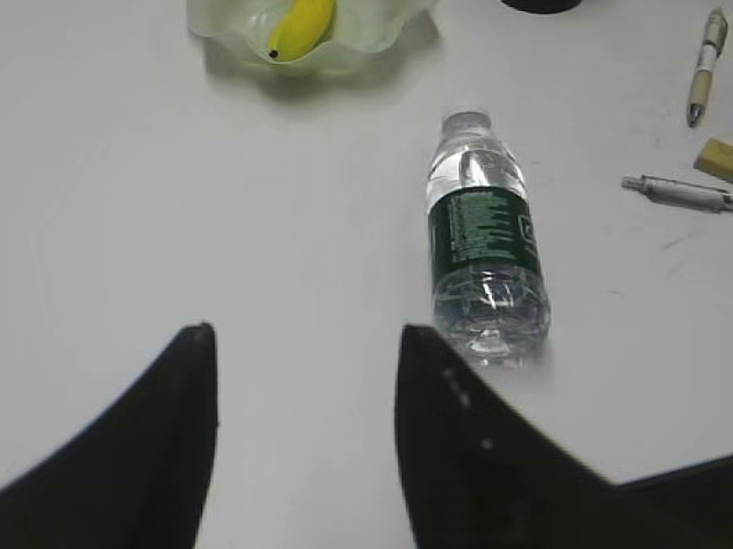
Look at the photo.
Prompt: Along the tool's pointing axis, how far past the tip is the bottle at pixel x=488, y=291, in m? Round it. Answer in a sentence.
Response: Depth-wise, along the approach, the bottle at pixel x=488, y=291 lies in front of the fingers by 0.21 metres.

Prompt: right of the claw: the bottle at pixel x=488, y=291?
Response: Yep

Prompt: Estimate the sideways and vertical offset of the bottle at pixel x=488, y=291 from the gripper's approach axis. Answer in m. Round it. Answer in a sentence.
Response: Aligning the claw with the bottle at pixel x=488, y=291 in the gripper frame takes 0.10 metres right and 0.10 metres down.

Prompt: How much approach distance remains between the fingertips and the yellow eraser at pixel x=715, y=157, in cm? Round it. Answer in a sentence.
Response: Only counting the approach direction, the yellow eraser at pixel x=715, y=157 is forward of the fingertip plane by 33 centimetres.

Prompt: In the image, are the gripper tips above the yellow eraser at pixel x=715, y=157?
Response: Nope.

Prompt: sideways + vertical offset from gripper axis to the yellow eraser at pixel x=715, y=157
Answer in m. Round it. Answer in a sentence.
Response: The alignment correction needed for the yellow eraser at pixel x=715, y=157 in the gripper's frame is 0.27 metres right and 0.06 metres down.

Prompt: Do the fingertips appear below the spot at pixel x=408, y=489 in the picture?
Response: Nope.

